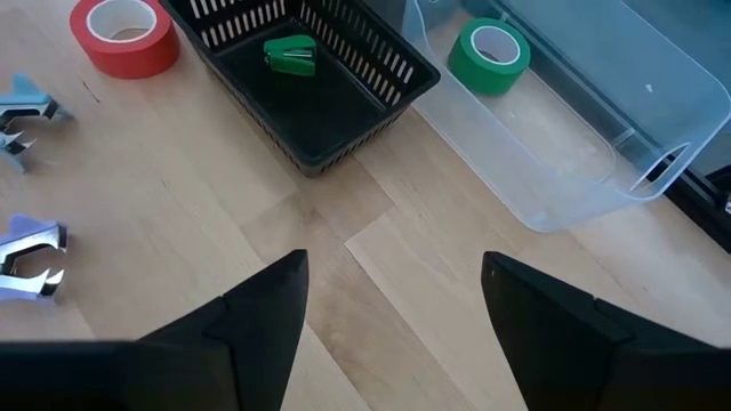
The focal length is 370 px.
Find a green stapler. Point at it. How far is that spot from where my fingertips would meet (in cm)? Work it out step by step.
Where the fingertips would meet: at (400, 267), depth: about 10.9 cm
Green stapler: at (290, 54), depth: about 27.7 cm
Forward = object depth - fingertip depth = 27.7 - 10.9 = 16.8 cm
Right of the fingertips: about -6.6 cm
Down from the fingertips: about -13.1 cm
Total distance = sqrt(forward^2 + right^2 + down^2) = sqrt(16.8^2 + (-6.6)^2 + (-13.1)^2) = 22.3 cm
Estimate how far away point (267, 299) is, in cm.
7.3
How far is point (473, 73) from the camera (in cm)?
29.9
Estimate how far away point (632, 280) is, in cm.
26.8
